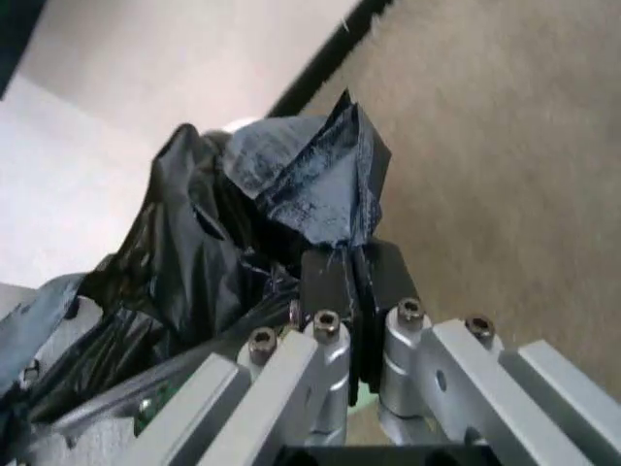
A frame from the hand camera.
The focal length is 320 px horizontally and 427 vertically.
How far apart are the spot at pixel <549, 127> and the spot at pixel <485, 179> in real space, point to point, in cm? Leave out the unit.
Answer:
8.4
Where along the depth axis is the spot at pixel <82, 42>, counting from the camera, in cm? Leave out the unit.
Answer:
44.8
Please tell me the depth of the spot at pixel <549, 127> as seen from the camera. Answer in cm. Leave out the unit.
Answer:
39.2
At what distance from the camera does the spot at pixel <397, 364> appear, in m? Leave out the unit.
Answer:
0.092
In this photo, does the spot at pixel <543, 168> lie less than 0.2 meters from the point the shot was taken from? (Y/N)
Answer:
N
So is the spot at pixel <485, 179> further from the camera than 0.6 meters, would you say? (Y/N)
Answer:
N
